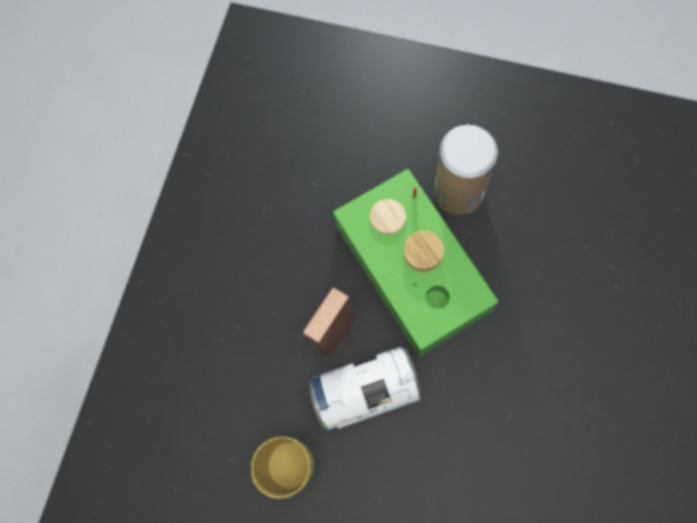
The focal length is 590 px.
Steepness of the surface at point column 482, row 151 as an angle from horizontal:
0°
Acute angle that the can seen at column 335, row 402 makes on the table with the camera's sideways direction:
18°
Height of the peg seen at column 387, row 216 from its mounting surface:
0.006 m
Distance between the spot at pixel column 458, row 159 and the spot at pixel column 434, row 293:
0.165 m
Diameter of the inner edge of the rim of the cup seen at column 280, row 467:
0.062 m
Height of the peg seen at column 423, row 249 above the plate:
0.015 m
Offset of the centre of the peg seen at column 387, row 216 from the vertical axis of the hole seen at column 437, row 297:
0.117 m
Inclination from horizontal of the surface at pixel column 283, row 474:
0°
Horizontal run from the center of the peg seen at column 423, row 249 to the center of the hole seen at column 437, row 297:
0.057 m
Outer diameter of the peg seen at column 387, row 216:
0.043 m
